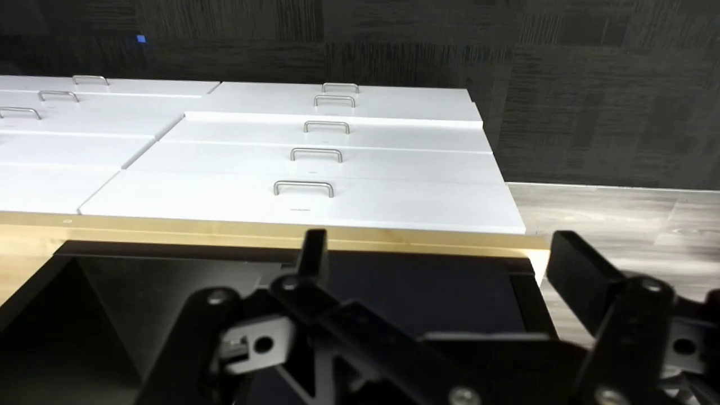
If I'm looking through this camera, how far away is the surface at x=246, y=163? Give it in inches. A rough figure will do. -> 36 in
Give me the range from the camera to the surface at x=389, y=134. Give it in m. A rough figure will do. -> 1.05 m
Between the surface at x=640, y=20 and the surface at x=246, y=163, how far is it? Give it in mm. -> 1300 mm
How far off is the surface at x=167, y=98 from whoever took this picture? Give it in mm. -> 1261 mm
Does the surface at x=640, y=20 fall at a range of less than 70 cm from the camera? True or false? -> false
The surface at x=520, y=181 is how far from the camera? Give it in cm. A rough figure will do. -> 166 cm
